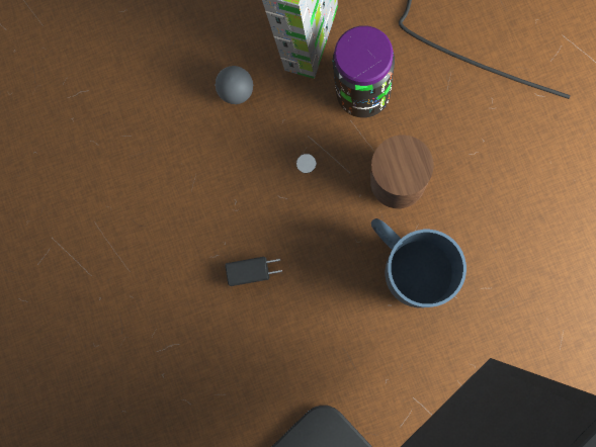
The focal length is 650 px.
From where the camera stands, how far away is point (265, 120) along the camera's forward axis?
0.765 metres

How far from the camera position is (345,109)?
2.441 ft

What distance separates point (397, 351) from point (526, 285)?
0.162m

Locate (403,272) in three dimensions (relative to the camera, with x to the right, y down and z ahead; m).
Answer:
(0.117, 0.055, 0.721)

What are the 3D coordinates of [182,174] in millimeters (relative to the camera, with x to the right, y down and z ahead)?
(-133, -57, 766)

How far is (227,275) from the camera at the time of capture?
28.71 inches

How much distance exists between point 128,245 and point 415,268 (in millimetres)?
329

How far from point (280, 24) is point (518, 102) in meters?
0.292

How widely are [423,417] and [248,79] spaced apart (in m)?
0.421

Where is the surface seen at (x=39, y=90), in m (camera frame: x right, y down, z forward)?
(-0.305, -0.158, 0.797)

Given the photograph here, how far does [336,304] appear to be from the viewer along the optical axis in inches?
28.66

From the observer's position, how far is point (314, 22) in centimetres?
67.0

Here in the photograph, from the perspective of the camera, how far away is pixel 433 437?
53.9 centimetres

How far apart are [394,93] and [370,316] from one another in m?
0.258

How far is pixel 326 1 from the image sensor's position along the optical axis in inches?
27.49

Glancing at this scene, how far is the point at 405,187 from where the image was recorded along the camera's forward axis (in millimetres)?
653

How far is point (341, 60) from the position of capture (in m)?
0.643
